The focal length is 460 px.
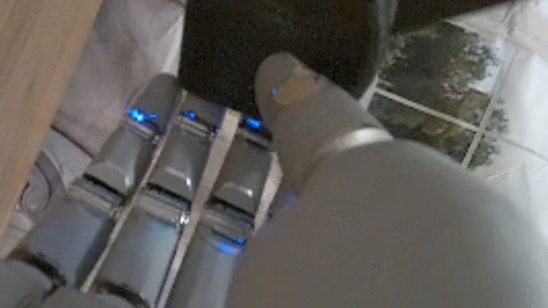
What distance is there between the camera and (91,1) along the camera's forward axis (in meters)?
0.430

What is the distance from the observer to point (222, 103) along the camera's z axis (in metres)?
0.152

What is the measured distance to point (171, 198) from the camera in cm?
12.6

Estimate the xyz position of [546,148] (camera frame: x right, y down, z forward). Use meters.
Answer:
(0.269, 0.000, 0.511)

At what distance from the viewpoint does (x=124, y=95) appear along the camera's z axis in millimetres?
474

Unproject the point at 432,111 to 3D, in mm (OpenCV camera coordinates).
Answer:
(155, -36, 501)

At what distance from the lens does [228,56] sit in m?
0.148

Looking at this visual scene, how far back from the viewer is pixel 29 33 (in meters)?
0.325

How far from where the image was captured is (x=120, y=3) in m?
0.481

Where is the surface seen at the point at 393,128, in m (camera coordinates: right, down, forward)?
(0.118, -0.021, 0.502)

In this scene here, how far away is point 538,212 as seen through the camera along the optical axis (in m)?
0.505

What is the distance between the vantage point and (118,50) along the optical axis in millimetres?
475
